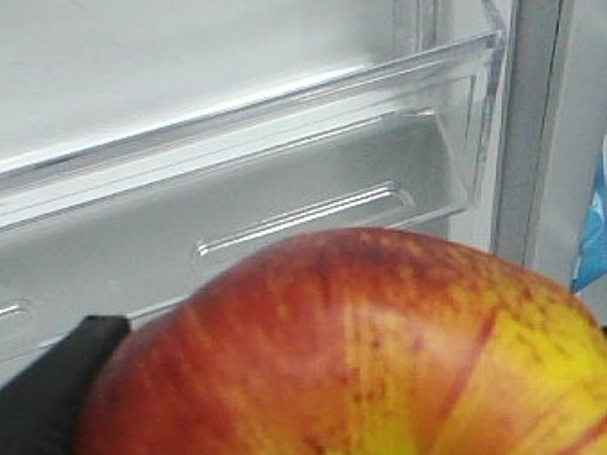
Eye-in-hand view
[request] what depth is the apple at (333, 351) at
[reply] Around 9.1 centimeters
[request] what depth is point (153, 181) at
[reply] Around 33.9 centimeters
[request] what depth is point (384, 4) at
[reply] Around 34.8 centimeters
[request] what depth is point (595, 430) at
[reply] Around 9.1 centimeters
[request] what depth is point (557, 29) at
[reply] Around 42.4 centimeters
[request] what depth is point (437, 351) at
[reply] Around 9.2 centimeters
